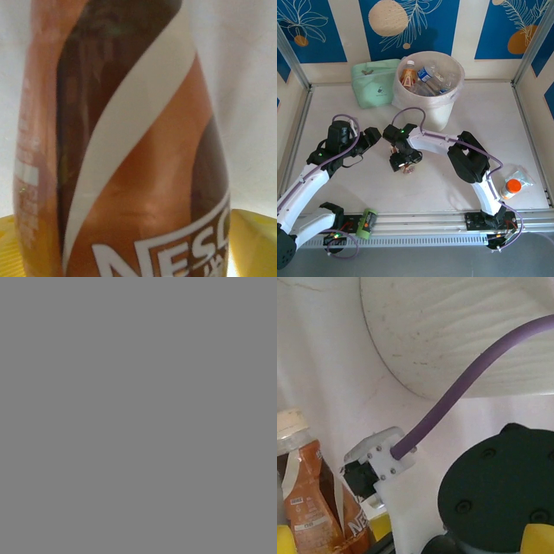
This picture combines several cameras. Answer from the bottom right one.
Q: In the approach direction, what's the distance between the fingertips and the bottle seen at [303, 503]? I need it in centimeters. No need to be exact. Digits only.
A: 11
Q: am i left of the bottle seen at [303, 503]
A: No
